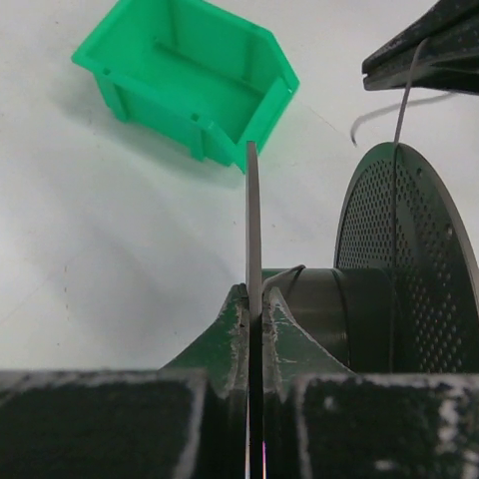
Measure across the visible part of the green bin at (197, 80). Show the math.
Actual span ≈ 18.3 cm
Opposite edges: (98, 26), (278, 118)
Span in the image = √((278 - 98)² + (118 - 26)²) = 202 px
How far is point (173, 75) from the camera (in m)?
0.46
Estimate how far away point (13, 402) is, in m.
0.03
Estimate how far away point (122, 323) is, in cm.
38.4
